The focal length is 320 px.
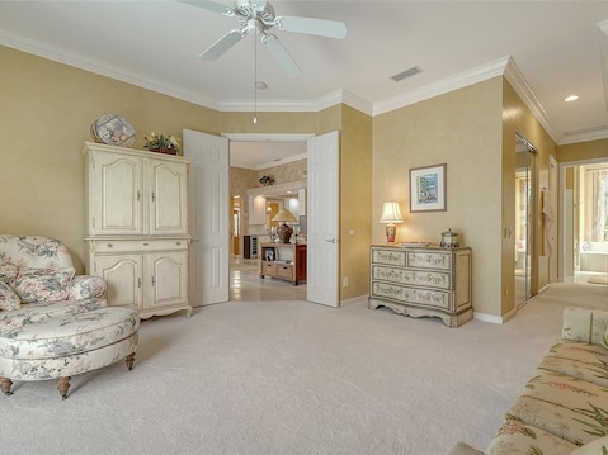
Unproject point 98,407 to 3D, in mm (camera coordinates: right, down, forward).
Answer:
(-1183, 1059, 2033)

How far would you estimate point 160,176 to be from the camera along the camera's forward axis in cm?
377

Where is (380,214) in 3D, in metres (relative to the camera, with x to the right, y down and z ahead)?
(1.17, -0.19, 4.65)

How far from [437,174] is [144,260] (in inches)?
140

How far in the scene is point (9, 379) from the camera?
222 centimetres

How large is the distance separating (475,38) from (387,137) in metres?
1.77

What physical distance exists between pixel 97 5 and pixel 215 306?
3366 mm

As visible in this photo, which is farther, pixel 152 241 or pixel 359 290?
pixel 359 290

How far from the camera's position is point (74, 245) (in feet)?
12.1

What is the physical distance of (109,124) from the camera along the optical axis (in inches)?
140

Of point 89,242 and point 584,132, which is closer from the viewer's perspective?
point 89,242

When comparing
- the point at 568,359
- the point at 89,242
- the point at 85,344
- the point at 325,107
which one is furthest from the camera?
the point at 325,107

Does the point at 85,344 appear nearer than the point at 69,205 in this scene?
Yes

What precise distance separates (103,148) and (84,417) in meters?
2.49

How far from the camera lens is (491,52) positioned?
3073 millimetres

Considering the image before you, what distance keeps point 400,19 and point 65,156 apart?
361 cm

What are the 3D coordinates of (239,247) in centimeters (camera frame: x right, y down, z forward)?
(-212, 70, 1124)

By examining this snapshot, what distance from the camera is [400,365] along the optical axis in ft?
7.75

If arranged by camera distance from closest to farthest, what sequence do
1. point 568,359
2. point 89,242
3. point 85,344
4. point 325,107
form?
1. point 568,359
2. point 85,344
3. point 89,242
4. point 325,107

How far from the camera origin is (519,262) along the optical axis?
13.2 ft

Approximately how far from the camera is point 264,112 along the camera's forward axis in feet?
15.5

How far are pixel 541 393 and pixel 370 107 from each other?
169 inches

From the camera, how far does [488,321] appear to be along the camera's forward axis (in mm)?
3368
